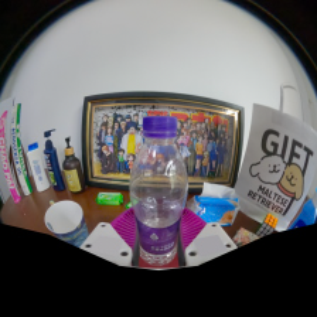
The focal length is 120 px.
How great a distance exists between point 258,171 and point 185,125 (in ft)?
0.93

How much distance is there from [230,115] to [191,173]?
0.26 m

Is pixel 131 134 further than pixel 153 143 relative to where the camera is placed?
Yes

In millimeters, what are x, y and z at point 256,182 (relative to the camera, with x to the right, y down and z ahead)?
(293, 72, 278)

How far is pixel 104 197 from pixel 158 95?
36.7 cm

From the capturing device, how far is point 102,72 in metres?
0.38

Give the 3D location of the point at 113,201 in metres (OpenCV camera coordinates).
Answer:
(-0.142, 0.138, 0.353)

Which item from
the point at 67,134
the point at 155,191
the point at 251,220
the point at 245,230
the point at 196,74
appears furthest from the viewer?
the point at 67,134

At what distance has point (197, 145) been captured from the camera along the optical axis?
0.41 meters

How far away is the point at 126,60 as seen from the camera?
367mm

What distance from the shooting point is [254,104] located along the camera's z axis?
0.25 metres

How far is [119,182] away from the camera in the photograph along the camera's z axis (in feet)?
1.38

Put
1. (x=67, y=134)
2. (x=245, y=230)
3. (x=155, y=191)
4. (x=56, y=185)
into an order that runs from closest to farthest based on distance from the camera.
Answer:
(x=155, y=191) → (x=245, y=230) → (x=56, y=185) → (x=67, y=134)

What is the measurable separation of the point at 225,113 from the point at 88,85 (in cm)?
56.2

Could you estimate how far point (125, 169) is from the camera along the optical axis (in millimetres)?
420

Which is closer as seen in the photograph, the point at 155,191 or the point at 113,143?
the point at 155,191

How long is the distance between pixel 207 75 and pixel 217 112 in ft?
0.59

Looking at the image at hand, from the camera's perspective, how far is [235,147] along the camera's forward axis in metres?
0.41

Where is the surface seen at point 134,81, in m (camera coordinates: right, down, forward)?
(-0.092, -0.292, 0.402)

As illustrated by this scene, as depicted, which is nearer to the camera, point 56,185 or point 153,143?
point 153,143

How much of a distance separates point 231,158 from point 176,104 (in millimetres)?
293

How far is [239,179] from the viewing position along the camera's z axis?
0.33m

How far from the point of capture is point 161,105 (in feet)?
1.27
